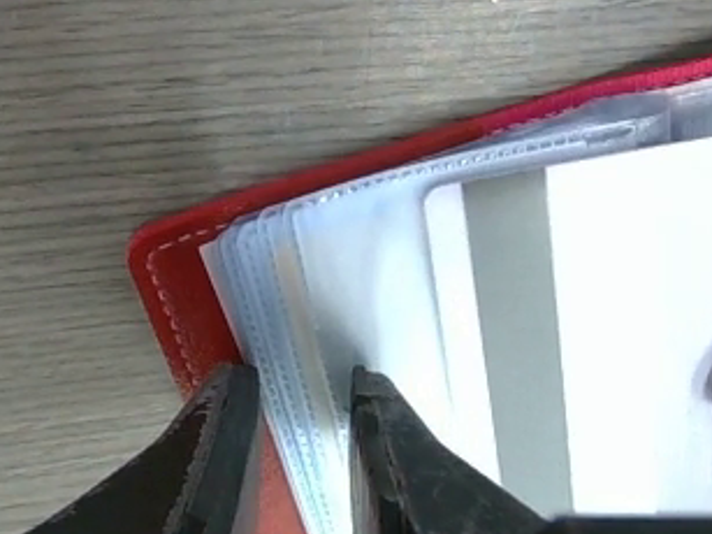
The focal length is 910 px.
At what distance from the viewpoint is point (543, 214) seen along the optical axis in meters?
0.142

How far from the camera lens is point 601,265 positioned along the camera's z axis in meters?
0.147

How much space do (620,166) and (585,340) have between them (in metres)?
0.030

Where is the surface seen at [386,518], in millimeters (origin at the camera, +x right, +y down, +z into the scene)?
(3, 23, 84)

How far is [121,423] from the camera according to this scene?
0.152 m

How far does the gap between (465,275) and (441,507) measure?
65 mm

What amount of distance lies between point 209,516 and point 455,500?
0.024 m

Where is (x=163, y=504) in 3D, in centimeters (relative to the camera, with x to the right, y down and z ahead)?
(-1.9, 2.3, 8.7)

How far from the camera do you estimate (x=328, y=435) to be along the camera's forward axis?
0.157m

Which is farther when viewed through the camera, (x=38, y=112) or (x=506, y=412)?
(x=506, y=412)

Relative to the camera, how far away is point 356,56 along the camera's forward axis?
0.433ft

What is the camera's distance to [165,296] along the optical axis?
0.141 meters

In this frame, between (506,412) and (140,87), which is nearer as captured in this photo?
(140,87)

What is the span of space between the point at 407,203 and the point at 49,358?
6.1 centimetres

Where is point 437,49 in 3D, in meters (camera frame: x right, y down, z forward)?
(0.012, -0.032, 0.135)

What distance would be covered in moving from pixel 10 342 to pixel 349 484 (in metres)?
0.064

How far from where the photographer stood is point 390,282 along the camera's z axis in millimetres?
146

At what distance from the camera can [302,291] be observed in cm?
14.3

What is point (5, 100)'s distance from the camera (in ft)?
0.399

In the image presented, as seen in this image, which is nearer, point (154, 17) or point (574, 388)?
point (154, 17)

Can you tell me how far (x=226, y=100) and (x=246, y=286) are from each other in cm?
2.9
